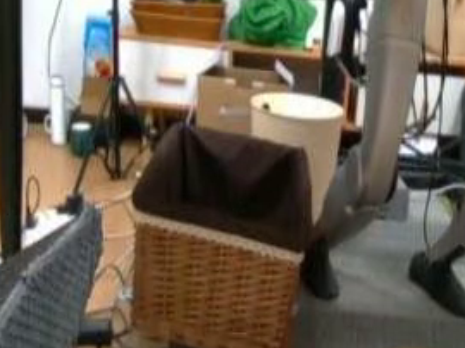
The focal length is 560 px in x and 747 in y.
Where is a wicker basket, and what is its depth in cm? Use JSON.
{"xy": [216, 292], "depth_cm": 102.2}
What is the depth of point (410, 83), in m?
1.054
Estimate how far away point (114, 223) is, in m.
1.832
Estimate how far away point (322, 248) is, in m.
1.295
